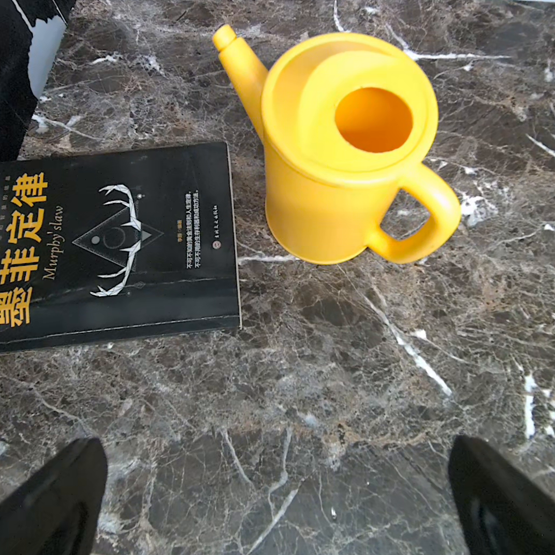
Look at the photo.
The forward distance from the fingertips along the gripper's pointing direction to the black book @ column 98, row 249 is 183 mm.
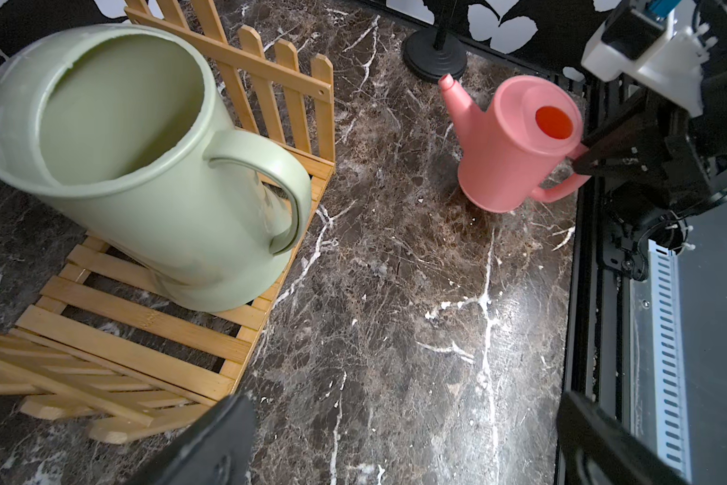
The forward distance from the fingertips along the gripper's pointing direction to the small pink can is 235 mm.
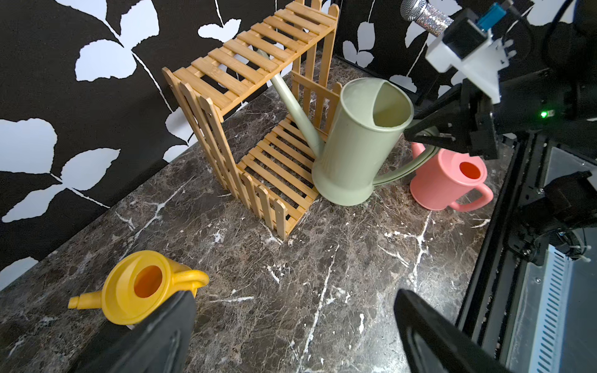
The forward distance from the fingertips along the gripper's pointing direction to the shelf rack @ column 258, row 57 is 296 mm.
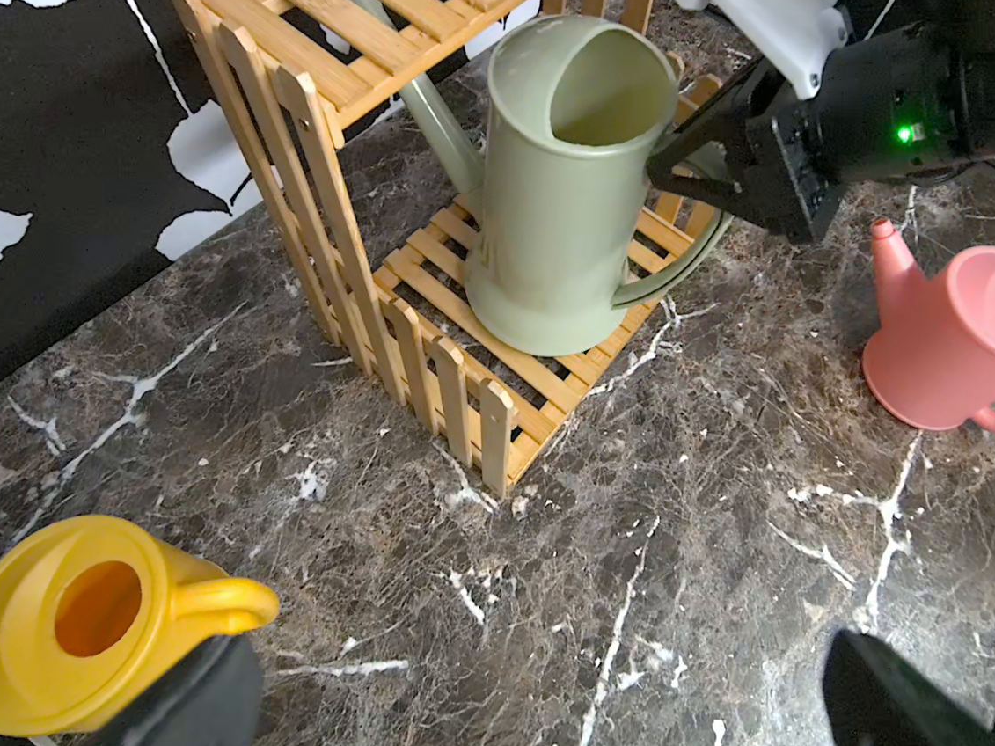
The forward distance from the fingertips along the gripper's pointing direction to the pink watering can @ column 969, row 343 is 305 mm.
